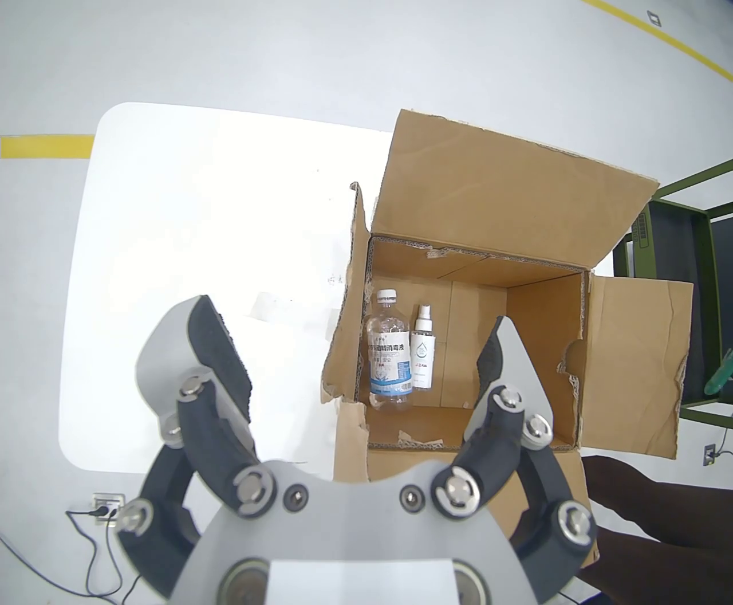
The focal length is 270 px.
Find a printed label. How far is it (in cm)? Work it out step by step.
Position in the image: (390, 377)
Endpoints: (388, 333), (391, 396)
Size in pixels = √((391 − 388)² + (396 − 333)²) = 63 px
Physical size ≈ 9.0 cm
Distance from the camera = focal length × physical size / size in pixels = 270 × 9.0 / 63 = 38.6 cm
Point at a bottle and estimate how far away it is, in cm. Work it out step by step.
Position in the image: (387, 328)
Endpoints: (385, 289), (391, 407)
Size in pixels = √((391 − 385)² + (407 − 289)²) = 118 px
Physical size ≈ 17.5 cm
Distance from the camera = focal length × physical size / size in pixels = 270 × 17.5 / 118 = 40.0 cm
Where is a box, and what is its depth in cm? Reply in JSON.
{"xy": [484, 226], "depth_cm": 30.3}
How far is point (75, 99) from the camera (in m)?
0.950
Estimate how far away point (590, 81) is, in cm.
139.6
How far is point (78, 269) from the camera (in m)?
0.396
